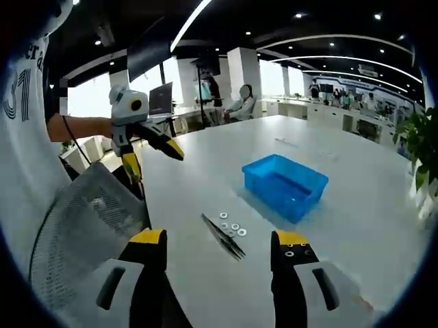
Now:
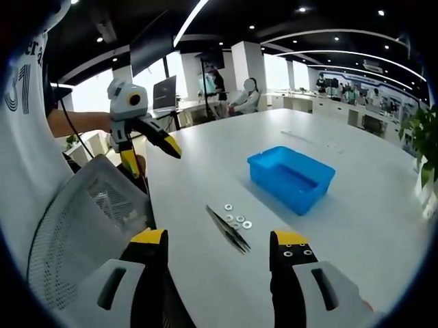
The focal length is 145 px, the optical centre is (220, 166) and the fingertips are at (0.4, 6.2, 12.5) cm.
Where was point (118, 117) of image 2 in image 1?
[119, 122]
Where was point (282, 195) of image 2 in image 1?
[276, 204]
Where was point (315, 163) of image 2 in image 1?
[308, 171]
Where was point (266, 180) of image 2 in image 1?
[260, 189]
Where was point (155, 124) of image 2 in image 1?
[156, 129]
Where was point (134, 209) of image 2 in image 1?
[130, 215]
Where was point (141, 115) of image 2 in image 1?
[142, 120]
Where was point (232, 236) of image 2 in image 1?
[227, 243]
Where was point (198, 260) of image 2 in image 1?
[195, 266]
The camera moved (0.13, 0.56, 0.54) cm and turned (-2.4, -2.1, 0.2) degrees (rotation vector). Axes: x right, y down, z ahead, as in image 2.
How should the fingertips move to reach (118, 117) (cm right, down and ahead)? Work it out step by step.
In image 1: (119, 122)
Lens distortion: too large to triangulate
Depth by eye ≈ 20.9 cm
Right of the camera ≈ -19.0 cm
Down from the camera ≈ -9.3 cm
Offset = (right, down, depth) - fingertips = (-19.0, -9.3, 20.9) - (0.4, 6.2, 12.5) = (-19.4, -15.5, 8.4) cm
Between the fingers? no
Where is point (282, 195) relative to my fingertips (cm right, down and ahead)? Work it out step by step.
In image 1: (276, 204)
Lens distortion: small
Without the rotation = (276, 204) rotated by (2.4, 2.1, -0.2) degrees = (282, 198)
Disparity in y = 198 - 195 = 3 px, too small to triangulate
Depth by eye ≈ 24.8 cm
Right of the camera ≈ 11.6 cm
Down from the camera ≈ 5.4 cm
Offset = (right, down, depth) - fingertips = (11.6, 5.4, 24.8) - (0.4, 6.2, 12.5) = (11.2, -0.8, 12.3) cm
Between the fingers? no
